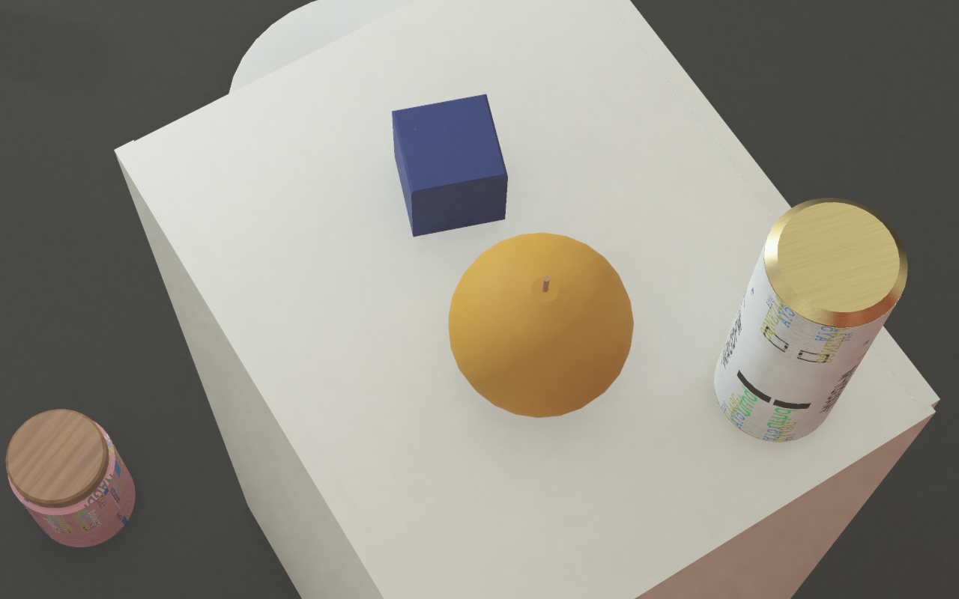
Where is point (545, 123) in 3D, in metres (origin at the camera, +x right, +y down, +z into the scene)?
(0.031, -0.084, 0.777)

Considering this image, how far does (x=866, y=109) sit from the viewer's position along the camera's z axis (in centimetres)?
143.9

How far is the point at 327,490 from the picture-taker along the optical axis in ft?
2.30

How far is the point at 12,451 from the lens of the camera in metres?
1.18

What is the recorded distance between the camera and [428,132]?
0.72 meters

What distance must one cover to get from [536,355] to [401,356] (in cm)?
9.0

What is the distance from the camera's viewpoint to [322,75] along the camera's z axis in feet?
2.58

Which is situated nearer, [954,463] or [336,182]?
[336,182]

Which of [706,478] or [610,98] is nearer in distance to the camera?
[706,478]

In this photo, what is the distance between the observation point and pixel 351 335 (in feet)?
2.40

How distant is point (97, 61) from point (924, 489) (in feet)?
2.60

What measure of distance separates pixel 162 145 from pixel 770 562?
36.6 cm

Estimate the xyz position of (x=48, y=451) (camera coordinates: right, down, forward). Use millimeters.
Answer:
(-311, 109, 1180)

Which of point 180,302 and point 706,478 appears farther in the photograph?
point 180,302

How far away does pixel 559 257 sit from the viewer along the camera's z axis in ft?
2.20

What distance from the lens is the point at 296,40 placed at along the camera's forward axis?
4.740 ft

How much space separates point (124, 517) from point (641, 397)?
0.65 meters
